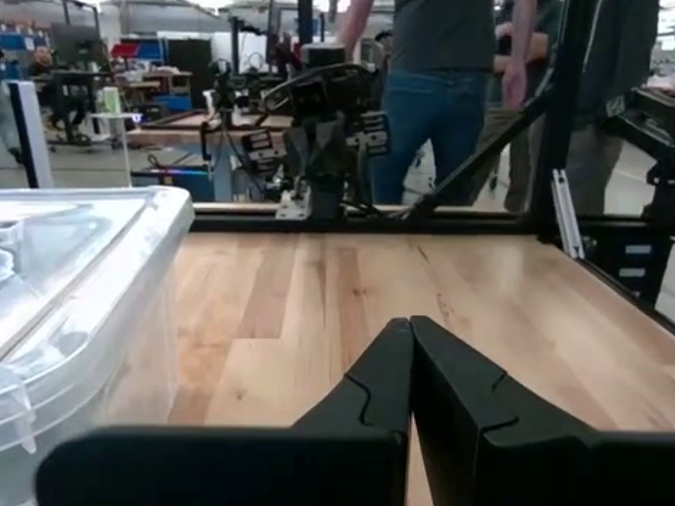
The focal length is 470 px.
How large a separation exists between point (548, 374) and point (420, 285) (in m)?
0.198

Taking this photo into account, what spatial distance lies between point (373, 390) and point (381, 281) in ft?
1.668

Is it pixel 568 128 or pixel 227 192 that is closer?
pixel 568 128

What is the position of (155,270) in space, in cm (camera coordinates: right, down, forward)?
(-9.9, 0.9, 25.9)

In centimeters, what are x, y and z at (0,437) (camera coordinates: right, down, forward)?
(-10.6, 5.8, 15.1)

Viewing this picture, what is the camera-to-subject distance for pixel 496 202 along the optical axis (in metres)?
0.821

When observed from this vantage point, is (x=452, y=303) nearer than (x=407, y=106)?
Yes

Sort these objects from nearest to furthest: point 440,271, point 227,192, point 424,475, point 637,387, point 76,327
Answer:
point 76,327 < point 424,475 < point 637,387 < point 440,271 < point 227,192

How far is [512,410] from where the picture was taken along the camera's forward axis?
6.0 centimetres

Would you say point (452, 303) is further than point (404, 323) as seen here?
Yes

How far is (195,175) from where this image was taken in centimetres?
240.9

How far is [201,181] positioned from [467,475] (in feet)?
8.174

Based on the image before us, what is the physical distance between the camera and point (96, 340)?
7.18 inches

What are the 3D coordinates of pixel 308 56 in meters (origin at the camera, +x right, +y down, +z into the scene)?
(-0.035, -0.247, 0.589)

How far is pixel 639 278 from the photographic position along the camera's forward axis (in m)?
0.796

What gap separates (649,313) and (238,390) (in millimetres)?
453

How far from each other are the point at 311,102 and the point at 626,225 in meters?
0.581

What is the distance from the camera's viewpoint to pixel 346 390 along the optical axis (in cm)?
6.8

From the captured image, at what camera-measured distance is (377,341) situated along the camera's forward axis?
0.089 metres

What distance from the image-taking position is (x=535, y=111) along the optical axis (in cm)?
70.0

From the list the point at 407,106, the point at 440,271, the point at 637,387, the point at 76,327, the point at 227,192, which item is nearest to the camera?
the point at 76,327

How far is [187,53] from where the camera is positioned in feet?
12.955

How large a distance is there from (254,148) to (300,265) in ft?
0.527
